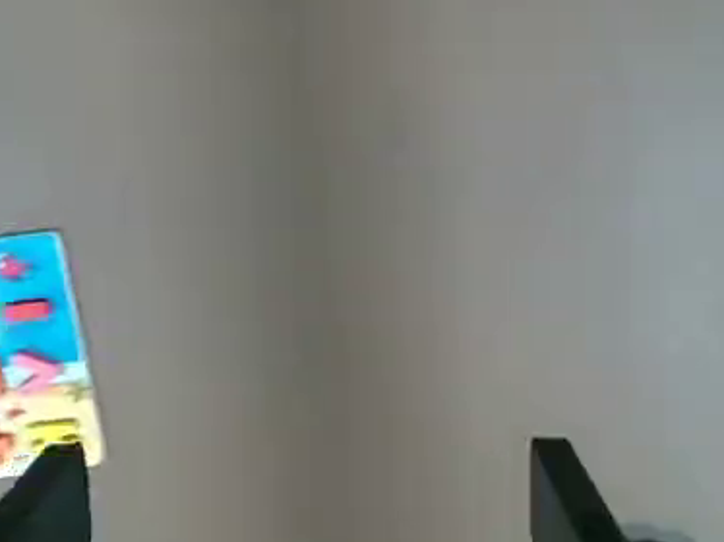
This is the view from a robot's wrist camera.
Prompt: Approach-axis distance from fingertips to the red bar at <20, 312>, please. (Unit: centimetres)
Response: roughly 36.5 cm

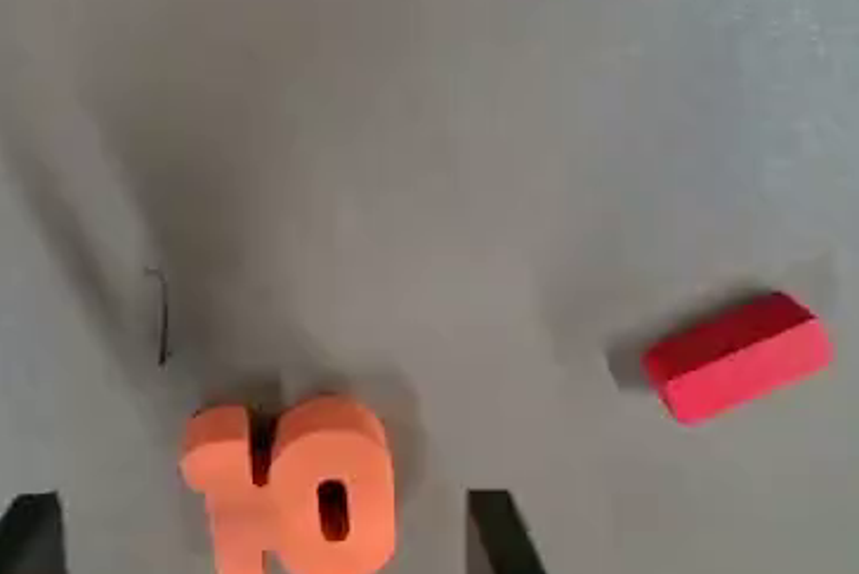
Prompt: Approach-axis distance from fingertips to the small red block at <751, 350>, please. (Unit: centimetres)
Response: roughly 2.0 cm

